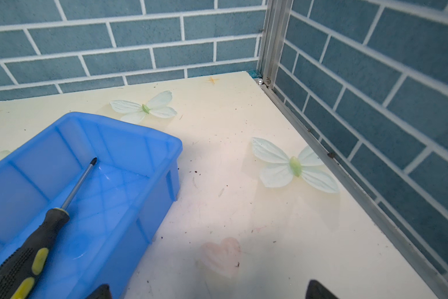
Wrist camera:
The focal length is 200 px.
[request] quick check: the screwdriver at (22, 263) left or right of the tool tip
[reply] left
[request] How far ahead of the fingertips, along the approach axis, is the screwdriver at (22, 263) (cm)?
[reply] 4.1 cm or so.
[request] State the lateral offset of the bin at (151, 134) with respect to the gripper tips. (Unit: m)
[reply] Roughly 0.051 m left for the bin at (151, 134).
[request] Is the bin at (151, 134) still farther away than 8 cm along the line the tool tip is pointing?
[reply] yes
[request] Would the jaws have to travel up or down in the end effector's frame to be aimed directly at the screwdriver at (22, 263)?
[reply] It's down.
